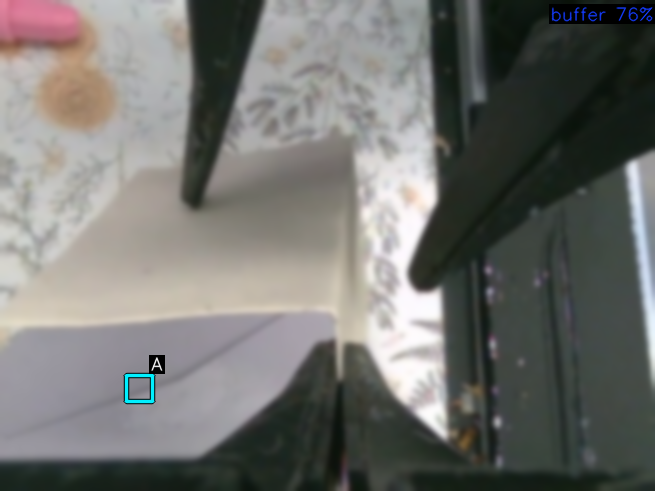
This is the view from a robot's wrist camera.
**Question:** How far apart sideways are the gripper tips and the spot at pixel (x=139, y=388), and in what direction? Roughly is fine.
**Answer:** Left 5 inches

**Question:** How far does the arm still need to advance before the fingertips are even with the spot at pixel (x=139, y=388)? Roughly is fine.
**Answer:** 4 inches

